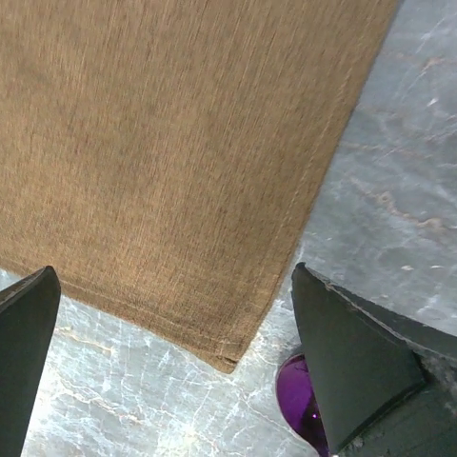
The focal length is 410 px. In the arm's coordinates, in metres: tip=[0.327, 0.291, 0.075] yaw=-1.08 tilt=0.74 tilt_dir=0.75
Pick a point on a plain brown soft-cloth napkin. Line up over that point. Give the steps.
Plain brown soft-cloth napkin: pixel (98, 137)
Going straight down, the gripper lands at: (204, 241)
Gap right in the image ≈ -0.057 m
Gap up in the image ≈ 0.053 m
Image right, in the arm's axes = (cos(yaw), sin(yaw)) = (cos(-1.08), sin(-1.08)) = (0.471, -0.882)
Image up, in the arm's axes = (-sin(yaw), cos(yaw)) = (0.882, 0.471)
Move = gap right · image right + gap up · image up = -0.057 · (0.471, -0.882) + 0.053 · (0.882, 0.471) = (0.020, 0.075) m
Target = tip + move = (0.327, 0.291) + (0.020, 0.075) = (0.347, 0.366) m
Length of the move = √(0.020² + 0.075²) = 0.078 m
Lined up before moving (within 0.02 m)? 0.078 ≥ 0.02, so no
